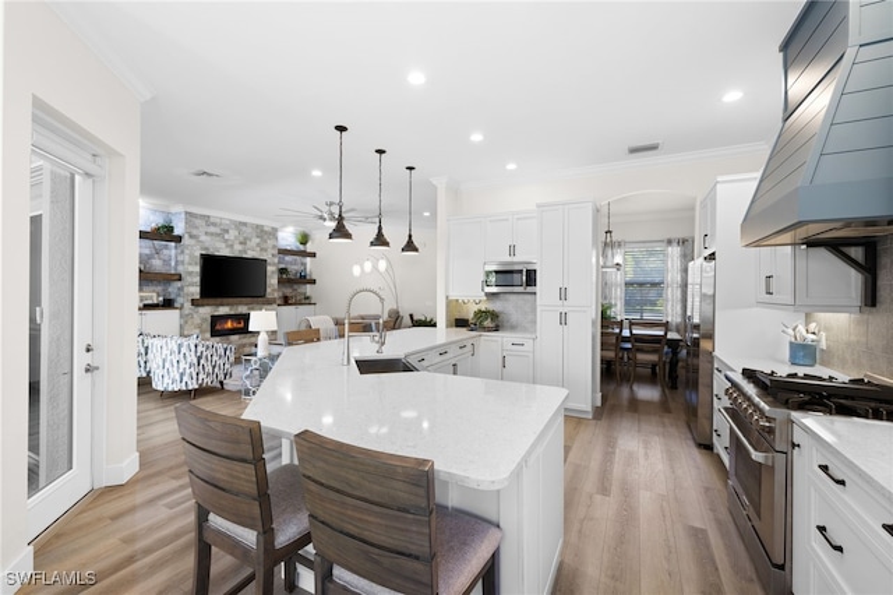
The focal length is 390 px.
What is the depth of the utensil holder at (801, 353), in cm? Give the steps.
Edge pixels: (788, 353), (817, 353)
Physical size ≈ 20.0 cm
Size in pixels = 817 - 788 = 29 px
Distance = focal length * physical size / size in pixels = 390 * 20.0 / 29 = 269.0 cm
